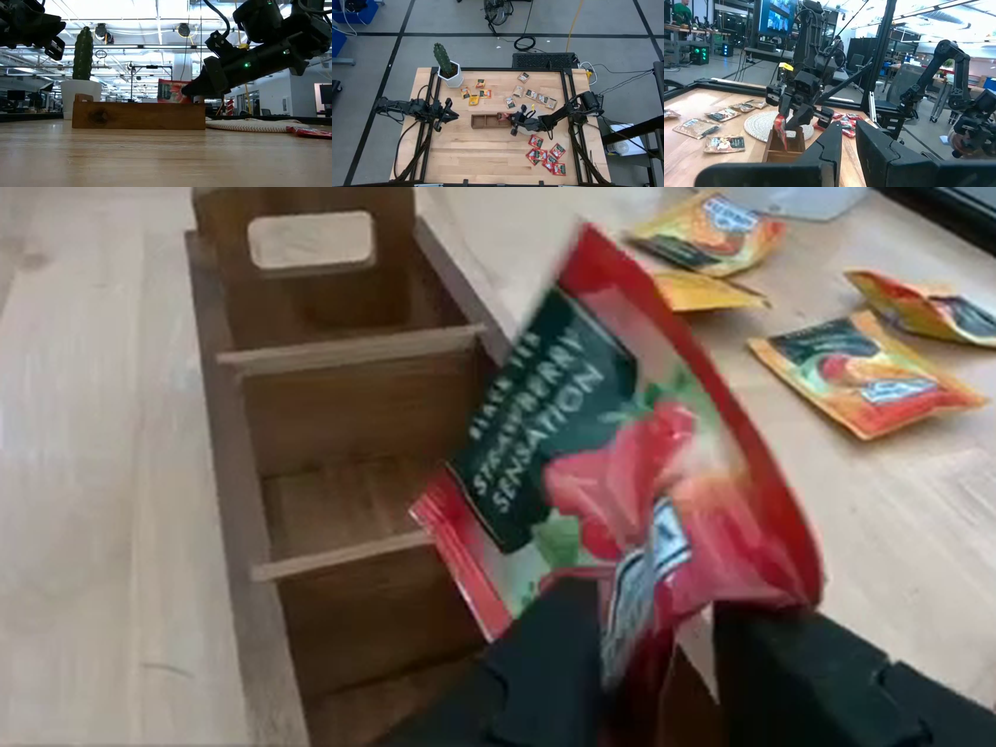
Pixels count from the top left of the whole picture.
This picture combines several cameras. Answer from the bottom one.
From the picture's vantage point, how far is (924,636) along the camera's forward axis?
19.7cm

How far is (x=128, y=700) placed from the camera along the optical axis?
0.582ft

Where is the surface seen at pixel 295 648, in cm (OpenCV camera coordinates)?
(-4.1, 3.8, 16.5)

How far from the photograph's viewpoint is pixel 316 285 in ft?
0.918

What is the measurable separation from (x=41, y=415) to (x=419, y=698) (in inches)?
6.46

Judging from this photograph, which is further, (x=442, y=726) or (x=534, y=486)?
(x=534, y=486)

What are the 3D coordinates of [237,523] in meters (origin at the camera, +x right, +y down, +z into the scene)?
(-0.053, 0.012, 0.162)

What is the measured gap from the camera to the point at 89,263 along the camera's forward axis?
0.341 m

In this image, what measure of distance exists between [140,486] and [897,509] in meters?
0.235

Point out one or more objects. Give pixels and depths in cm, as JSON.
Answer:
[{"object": "red sachet", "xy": [615, 495], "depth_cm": 10.5}]

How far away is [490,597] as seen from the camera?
12.9 cm

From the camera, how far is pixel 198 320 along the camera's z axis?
22.5 cm

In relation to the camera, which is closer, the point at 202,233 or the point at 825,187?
the point at 202,233

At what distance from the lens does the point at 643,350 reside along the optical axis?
0.345 ft

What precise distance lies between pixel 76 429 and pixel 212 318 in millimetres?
65

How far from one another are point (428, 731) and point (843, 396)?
260 mm

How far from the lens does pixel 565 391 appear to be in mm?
116

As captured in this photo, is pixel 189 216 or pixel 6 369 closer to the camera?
pixel 6 369
